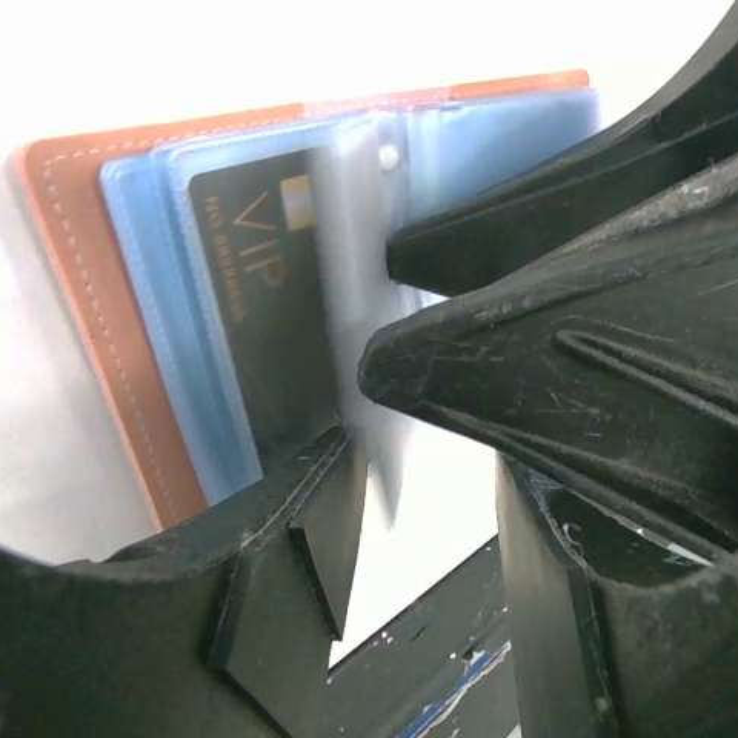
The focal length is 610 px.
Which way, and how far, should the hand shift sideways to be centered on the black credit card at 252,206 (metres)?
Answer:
0.036 m to the left.
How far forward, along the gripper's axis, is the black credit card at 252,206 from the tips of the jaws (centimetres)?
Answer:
Approx. 2.5 cm.
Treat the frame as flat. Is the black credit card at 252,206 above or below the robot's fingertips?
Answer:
Above.
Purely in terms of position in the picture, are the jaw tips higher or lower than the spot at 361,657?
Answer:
Higher.
